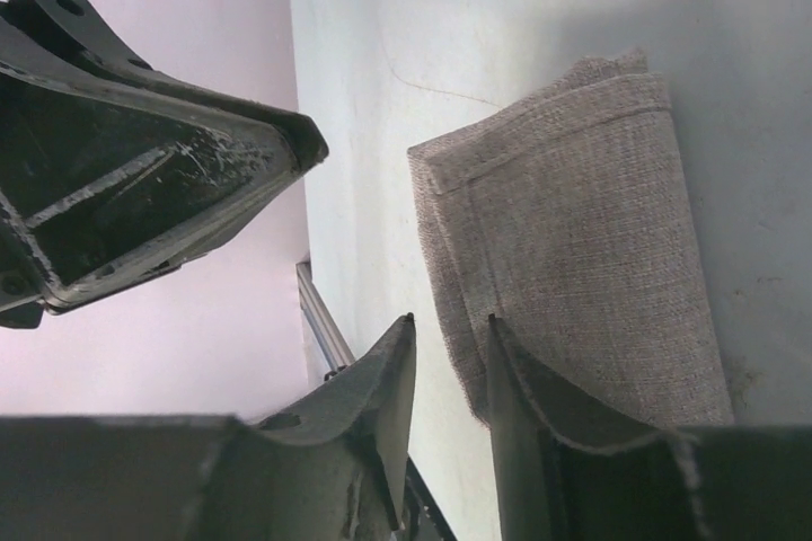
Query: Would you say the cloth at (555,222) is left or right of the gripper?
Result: right
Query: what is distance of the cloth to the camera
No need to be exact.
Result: ~5 inches
